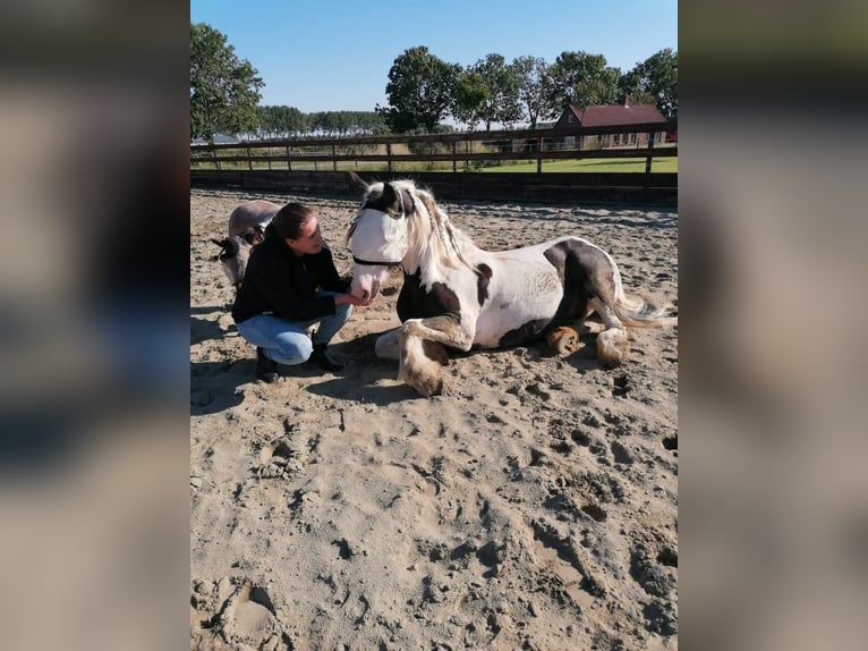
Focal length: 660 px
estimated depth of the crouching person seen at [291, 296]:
369.0 cm
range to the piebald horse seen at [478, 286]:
385.0 cm
